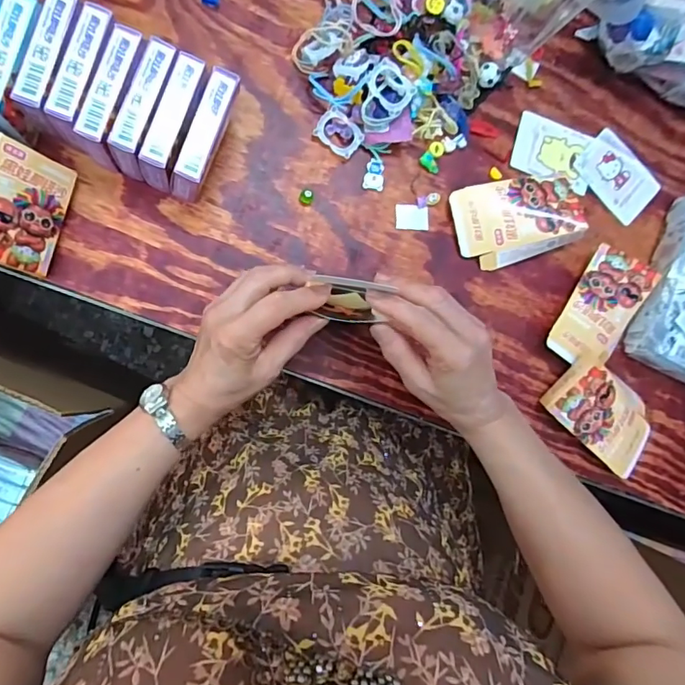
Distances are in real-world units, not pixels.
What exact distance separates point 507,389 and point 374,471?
0.17 meters

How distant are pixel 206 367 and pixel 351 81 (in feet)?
0.98

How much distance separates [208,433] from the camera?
453mm

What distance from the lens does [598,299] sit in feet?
1.63

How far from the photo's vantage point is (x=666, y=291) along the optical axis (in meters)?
0.51

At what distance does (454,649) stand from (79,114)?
0.42 metres

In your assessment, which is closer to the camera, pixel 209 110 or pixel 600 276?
pixel 209 110

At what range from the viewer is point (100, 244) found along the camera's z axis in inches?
16.85

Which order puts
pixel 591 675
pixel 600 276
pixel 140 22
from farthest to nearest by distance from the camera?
pixel 600 276, pixel 140 22, pixel 591 675

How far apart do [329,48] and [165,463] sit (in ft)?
1.25

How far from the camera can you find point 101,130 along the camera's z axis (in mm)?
367

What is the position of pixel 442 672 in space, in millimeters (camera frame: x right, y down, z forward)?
(43, 143, 219)

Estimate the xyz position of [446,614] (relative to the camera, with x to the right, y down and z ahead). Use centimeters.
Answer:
(5.0, 13.3, 24.6)

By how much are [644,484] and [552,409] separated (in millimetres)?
140

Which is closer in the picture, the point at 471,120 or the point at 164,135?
the point at 164,135

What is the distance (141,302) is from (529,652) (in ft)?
1.23

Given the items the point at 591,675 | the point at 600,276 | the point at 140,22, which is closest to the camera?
the point at 591,675

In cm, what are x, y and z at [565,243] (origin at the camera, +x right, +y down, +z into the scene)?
(22.1, -9.9, 50.0)

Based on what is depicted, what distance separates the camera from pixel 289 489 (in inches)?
14.76

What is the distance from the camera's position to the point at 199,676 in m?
0.20

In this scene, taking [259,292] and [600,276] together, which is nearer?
[259,292]

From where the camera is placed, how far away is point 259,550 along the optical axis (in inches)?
13.34

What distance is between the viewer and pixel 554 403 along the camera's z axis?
0.49m
